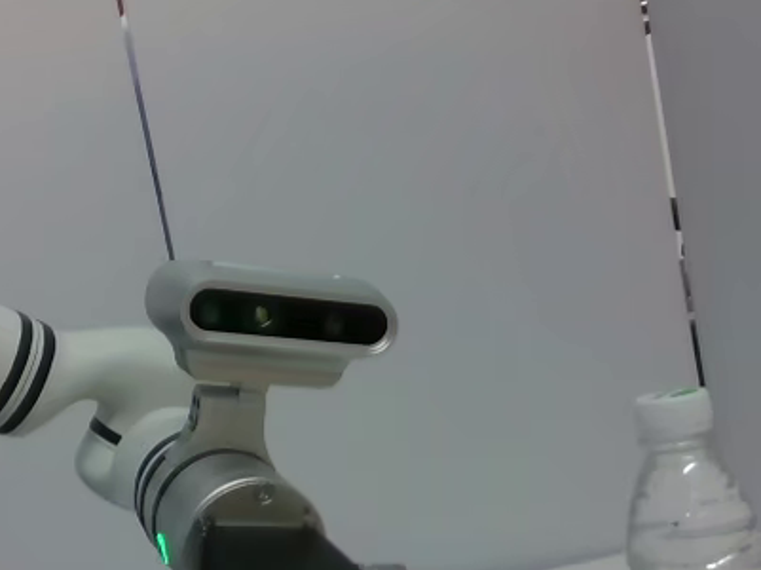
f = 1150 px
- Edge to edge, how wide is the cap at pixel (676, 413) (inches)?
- 0.8 inches
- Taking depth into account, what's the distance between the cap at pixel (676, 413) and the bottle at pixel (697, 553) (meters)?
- 0.061 meters
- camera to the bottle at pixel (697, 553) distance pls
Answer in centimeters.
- 49.3 centimeters
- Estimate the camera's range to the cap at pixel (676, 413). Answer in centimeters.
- 49.5 centimeters
